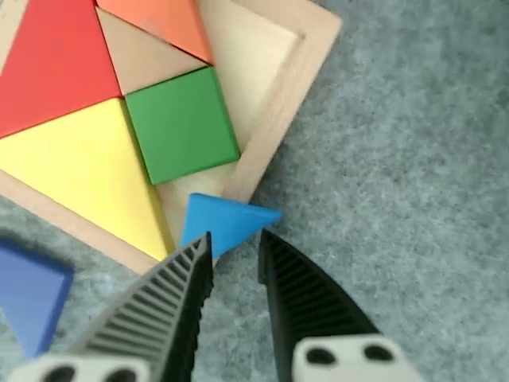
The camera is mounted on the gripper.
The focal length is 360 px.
Can you tell whether the green square is broader than 8.5 cm?
1: Yes 2: No

2

Compute the depth of the light-blue triangle seen at x=223, y=219 in camera coordinates.
1: 24.6 cm 2: 47.3 cm 3: 12.8 cm

3

